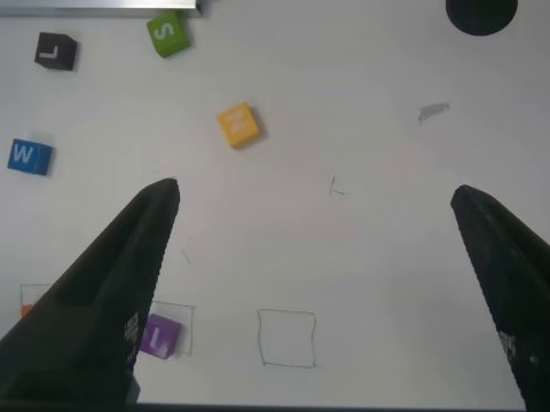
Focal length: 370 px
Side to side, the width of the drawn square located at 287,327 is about 5 cm.
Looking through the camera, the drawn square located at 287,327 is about 32 cm away.
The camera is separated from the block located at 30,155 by 34 cm.
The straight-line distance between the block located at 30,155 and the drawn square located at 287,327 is 29 cm.
